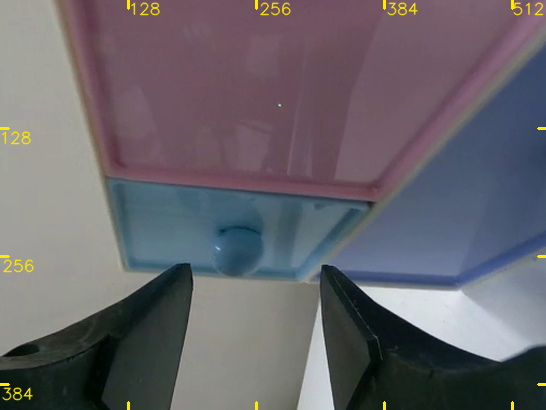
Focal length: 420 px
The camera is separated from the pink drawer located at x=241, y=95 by three inches.
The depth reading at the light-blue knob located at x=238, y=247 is five inches.
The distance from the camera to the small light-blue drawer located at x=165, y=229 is five inches.
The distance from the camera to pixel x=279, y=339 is twenty inches.
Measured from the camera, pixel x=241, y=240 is five inches away.
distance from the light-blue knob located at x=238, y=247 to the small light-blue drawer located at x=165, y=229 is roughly one inch
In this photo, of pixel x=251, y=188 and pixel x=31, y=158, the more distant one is pixel x=31, y=158.
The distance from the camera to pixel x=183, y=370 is nineteen inches.
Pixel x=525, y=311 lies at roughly seven inches from the camera.
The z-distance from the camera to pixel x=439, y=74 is three inches.
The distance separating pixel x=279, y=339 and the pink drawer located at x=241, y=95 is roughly eighteen inches.
